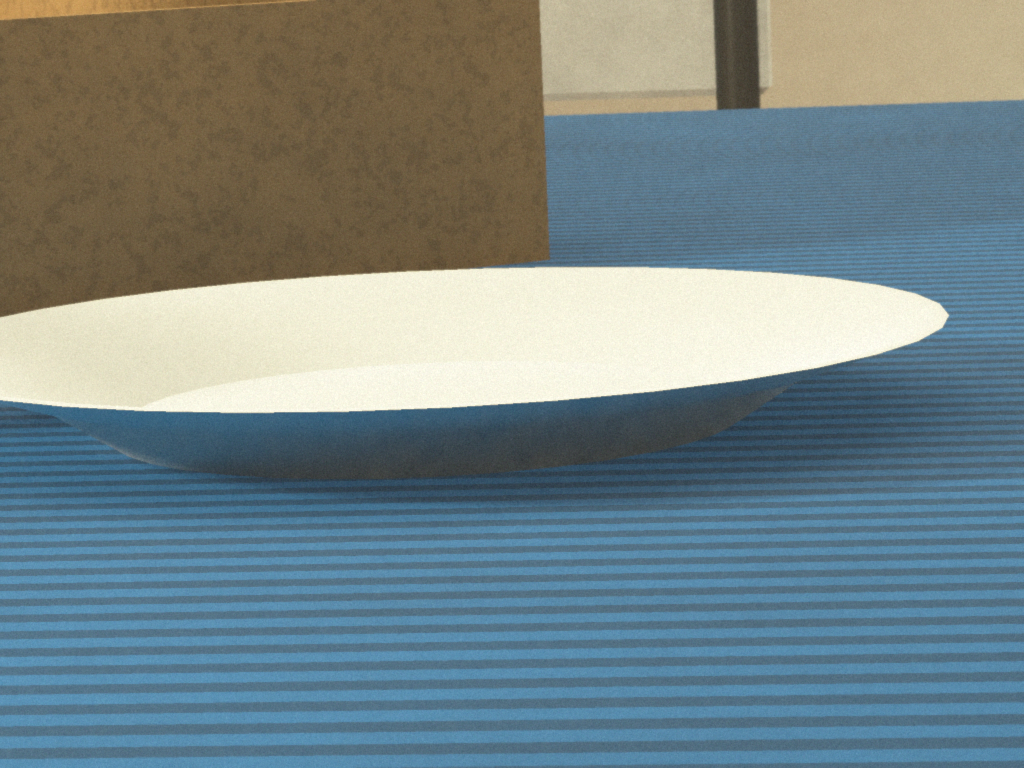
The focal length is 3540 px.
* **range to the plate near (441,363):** 0.75 m
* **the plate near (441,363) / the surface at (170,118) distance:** 0.19 m
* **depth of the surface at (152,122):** 0.91 m
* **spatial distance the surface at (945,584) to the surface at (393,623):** 0.08 m
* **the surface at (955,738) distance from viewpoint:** 0.43 m
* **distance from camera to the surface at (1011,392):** 0.71 m
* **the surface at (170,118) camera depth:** 0.91 m
